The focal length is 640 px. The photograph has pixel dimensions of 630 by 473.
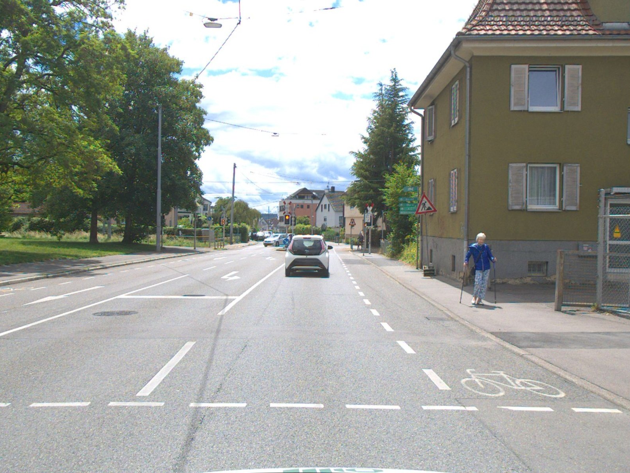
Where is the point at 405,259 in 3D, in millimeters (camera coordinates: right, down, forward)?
(4963, 1211, 34958)

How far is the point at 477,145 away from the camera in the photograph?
61.6 feet

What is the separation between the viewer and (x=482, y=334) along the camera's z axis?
10.3 metres

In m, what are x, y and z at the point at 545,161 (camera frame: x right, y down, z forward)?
(6.73, -2.09, 18.75)

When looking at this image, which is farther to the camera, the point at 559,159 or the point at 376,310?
the point at 559,159

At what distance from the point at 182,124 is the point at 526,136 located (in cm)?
3520

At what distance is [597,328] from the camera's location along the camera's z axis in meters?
10.9

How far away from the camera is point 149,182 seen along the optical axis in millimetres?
47008

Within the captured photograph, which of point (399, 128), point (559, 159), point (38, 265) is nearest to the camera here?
point (559, 159)

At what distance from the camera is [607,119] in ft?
61.4

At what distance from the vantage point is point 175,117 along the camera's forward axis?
49.3 m

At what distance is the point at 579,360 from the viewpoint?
810 centimetres

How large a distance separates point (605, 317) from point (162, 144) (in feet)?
131

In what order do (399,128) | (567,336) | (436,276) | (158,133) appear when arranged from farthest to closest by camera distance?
(399,128)
(158,133)
(436,276)
(567,336)

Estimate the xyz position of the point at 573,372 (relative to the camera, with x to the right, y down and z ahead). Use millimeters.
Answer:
(2957, 1486, 7370)

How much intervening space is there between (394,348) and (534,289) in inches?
383

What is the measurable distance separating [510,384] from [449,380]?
2.07 feet

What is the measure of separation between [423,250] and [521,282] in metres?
9.09

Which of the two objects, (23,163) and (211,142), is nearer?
(23,163)

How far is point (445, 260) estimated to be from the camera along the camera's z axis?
23.0 metres

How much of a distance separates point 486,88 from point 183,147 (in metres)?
33.7

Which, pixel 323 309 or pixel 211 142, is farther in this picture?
pixel 211 142

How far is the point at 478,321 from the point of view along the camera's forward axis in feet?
38.4
